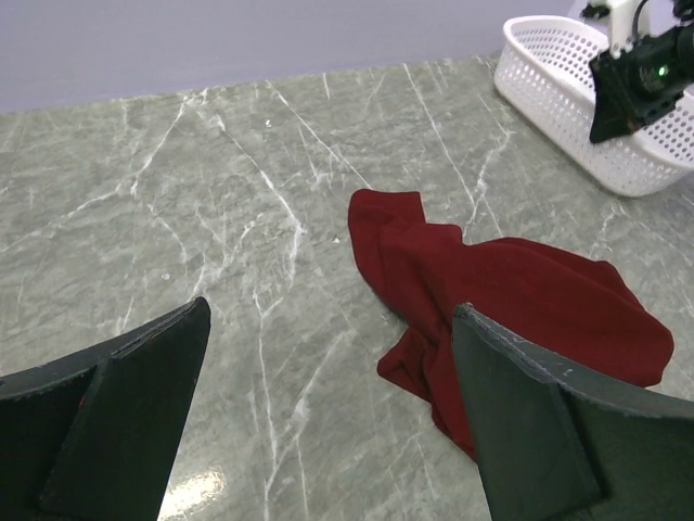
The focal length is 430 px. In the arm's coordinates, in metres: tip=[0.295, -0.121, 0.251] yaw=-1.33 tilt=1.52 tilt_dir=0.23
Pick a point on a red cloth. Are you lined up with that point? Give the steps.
Red cloth: pixel (560, 299)
Going straight down, the gripper lands at: (282, 458)
Offset right in the image: about 0.219 m
Offset up in the image: about 0.116 m
Image right, in the arm's axes = (cos(yaw), sin(yaw)) = (cos(-1.33), sin(-1.33)) = (0.238, -0.971)
Image up, in the arm's axes = (-sin(yaw), cos(yaw)) = (0.971, 0.238)
Move = offset right * image right + offset up * image up = 0.219 * (0.238, -0.971) + 0.116 * (0.971, 0.238) = (0.165, -0.185) m
New position = tip + move = (0.295, -0.121) + (0.165, -0.185) = (0.460, -0.306) m
Length of the move = sqrt(0.165^2 + (-0.185)^2) = 0.248 m
Lined up (within 0.02 m)? 0.248 >= 0.02, so no
